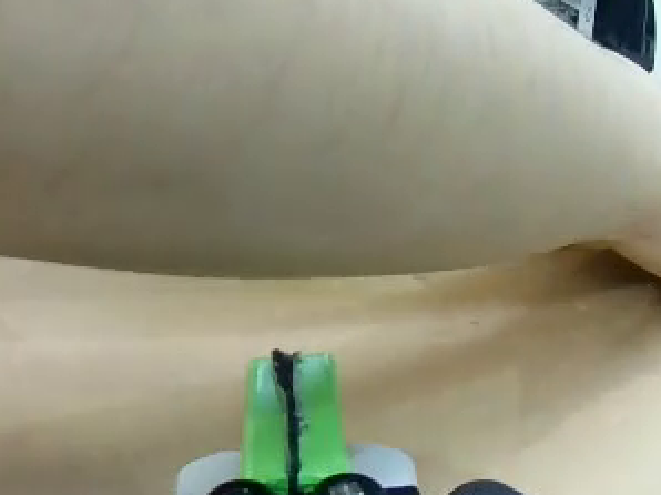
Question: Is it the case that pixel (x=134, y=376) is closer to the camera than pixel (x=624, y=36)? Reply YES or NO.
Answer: YES

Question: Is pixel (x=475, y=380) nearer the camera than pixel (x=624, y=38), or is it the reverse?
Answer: Closer: pixel (x=475, y=380)

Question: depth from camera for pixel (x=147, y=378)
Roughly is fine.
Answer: It's about 0.17m away.

